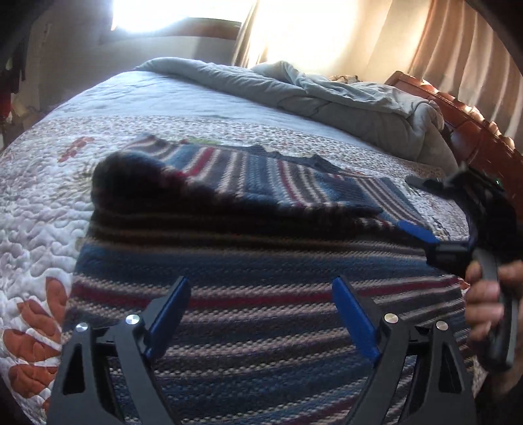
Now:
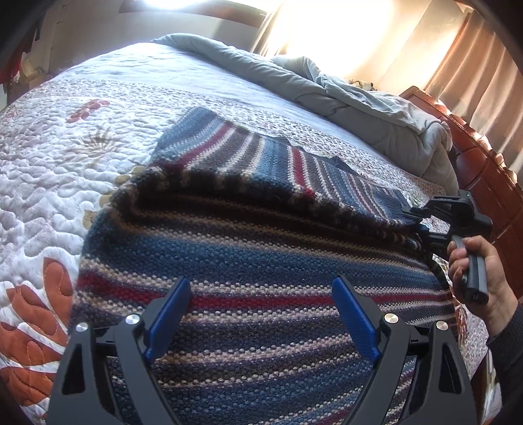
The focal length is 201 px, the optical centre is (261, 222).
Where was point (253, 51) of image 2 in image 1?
[234, 63]
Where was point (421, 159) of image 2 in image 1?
[413, 142]
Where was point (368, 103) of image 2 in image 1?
[350, 96]
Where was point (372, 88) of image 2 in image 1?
[356, 81]
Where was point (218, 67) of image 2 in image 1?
[198, 85]
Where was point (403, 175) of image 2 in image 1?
[395, 162]
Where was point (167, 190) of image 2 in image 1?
[138, 212]
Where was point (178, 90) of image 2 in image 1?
[159, 115]
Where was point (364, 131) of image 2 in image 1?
[350, 125]
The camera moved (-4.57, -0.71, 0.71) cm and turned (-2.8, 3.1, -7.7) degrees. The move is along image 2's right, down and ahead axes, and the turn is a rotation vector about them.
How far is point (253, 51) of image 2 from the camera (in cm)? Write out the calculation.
Match in image 1: (234, 63)
Lens distortion: too large to triangulate
Depth by eye ≈ 117.9 cm
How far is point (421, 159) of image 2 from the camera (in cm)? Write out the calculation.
Match in image 1: (413, 142)
Lens distortion: too large to triangulate
Depth by eye ≈ 62.7 cm
